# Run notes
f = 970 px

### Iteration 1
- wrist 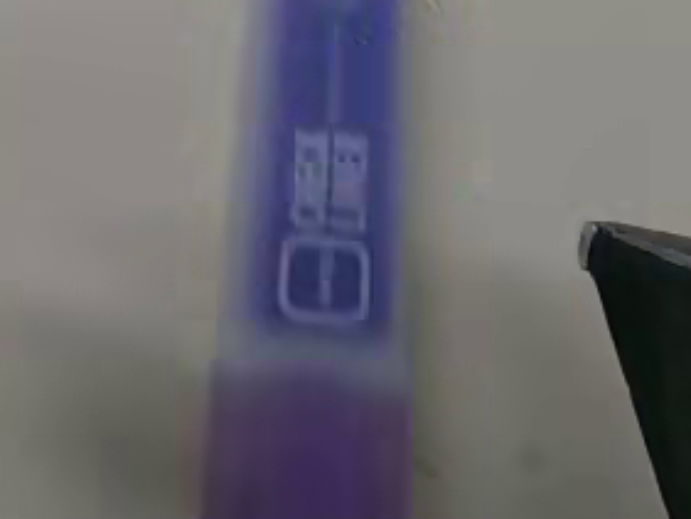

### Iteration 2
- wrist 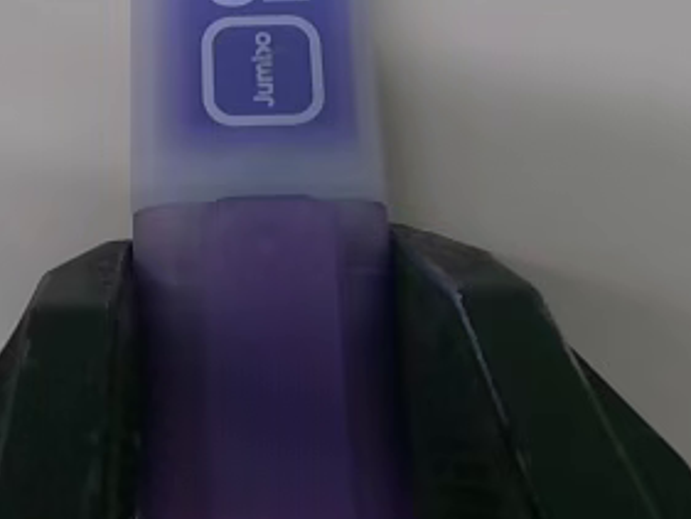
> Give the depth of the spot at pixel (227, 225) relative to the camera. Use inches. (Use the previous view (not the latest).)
5.4 inches
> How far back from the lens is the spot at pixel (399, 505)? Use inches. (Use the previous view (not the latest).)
5.0 inches
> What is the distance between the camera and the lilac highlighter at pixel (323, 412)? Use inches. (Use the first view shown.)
5.1 inches
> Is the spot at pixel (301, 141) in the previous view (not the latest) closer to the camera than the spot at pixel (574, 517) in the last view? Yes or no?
no
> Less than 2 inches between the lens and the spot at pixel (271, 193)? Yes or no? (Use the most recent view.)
no
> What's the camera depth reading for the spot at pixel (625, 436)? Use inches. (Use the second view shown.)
2.7 inches
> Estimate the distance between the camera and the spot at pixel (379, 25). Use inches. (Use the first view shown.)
6.0 inches
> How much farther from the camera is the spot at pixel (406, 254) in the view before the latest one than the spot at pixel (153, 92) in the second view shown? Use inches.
1.9 inches
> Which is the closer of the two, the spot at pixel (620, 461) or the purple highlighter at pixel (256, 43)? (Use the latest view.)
the spot at pixel (620, 461)
